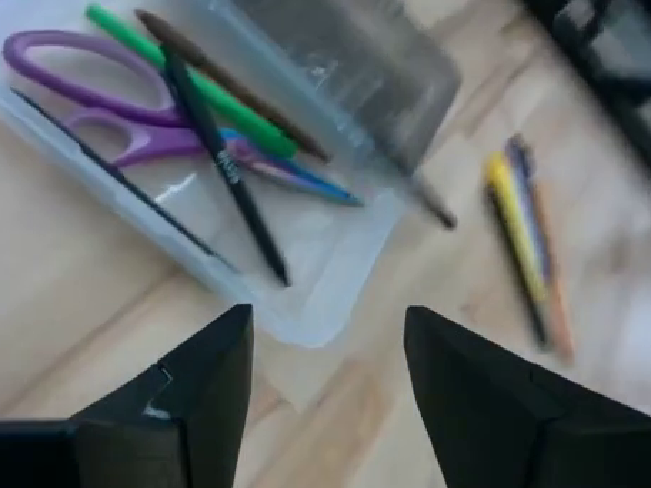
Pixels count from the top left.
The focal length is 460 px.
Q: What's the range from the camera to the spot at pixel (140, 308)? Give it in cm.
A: around 21.2 cm
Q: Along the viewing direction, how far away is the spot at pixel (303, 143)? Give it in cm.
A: around 29.2 cm
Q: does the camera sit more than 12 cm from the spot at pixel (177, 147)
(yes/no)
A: yes
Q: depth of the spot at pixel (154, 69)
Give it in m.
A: around 0.252 m
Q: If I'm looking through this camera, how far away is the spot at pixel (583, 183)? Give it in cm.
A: around 51.9 cm
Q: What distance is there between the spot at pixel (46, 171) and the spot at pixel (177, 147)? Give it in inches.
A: around 2.6 in
